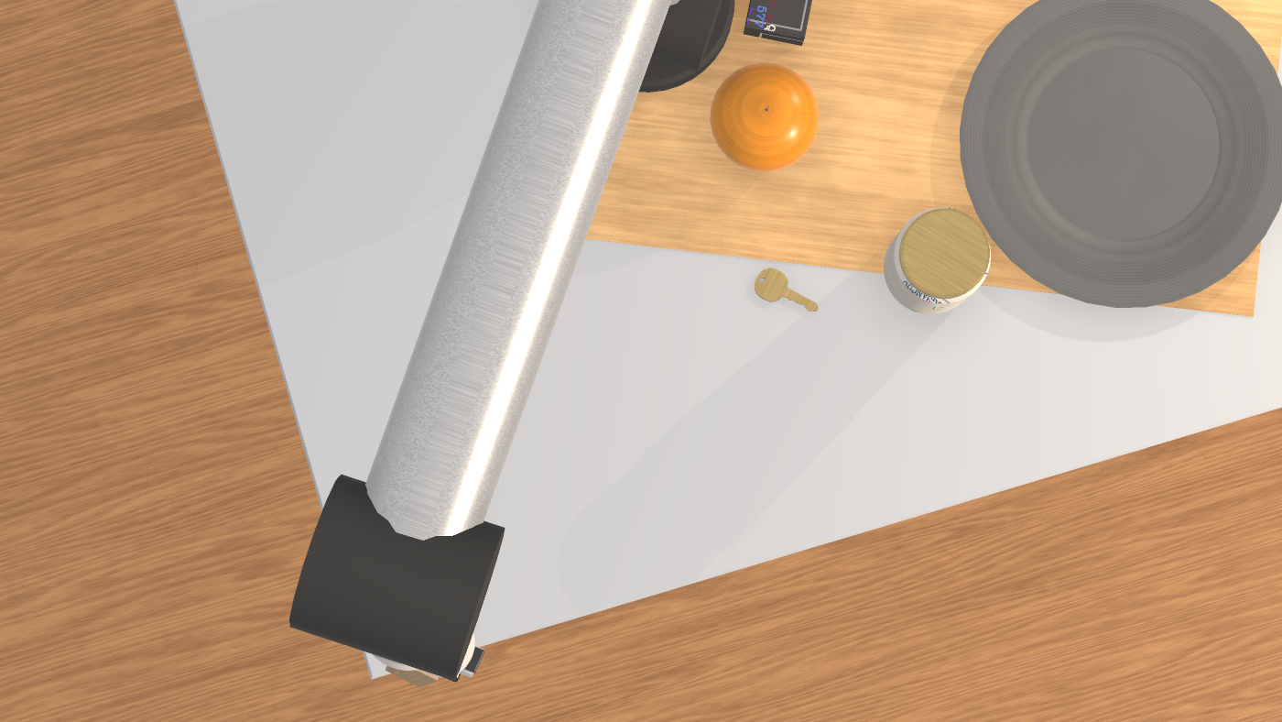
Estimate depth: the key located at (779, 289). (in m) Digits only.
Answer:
2.43
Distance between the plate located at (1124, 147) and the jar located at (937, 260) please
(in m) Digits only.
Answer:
0.22
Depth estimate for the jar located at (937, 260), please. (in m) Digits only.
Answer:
2.32
